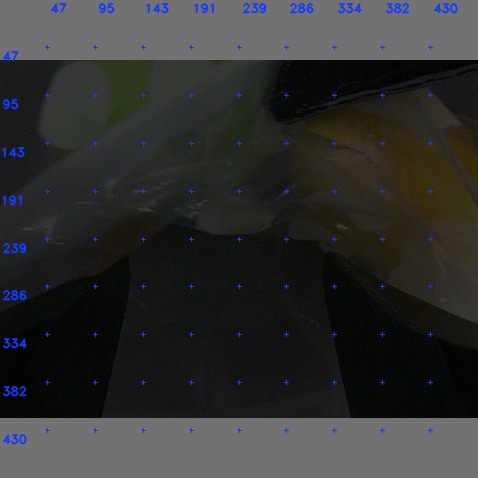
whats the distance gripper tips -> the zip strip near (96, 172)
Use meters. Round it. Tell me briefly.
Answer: The zip strip near (96, 172) sits 0.06m from the gripper's fingertips.
